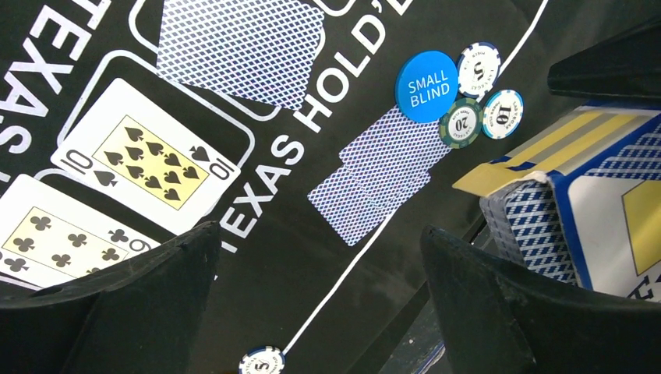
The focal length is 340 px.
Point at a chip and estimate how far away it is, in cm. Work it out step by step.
Pixel: (460, 128)
Opposite edges: (446, 144), (478, 103)
Size in the image = √((478 - 446)² + (144 - 103)²) = 52 px
Actual size ≈ 4.0 cm
Depth = focal length · actual size / size in the image = 340 · 4.0 / 52 = 26.2 cm
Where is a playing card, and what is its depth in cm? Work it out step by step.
Pixel: (139, 157)
Opposite edges: (118, 200), (177, 122)
Size in the image = √((177 - 118)² + (200 - 122)²) = 98 px
Actual size ≈ 6.1 cm
Depth = focal length · actual size / size in the image = 340 · 6.1 / 98 = 21.2 cm
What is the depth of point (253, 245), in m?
0.248
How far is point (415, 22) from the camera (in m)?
0.225
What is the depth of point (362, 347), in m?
0.327
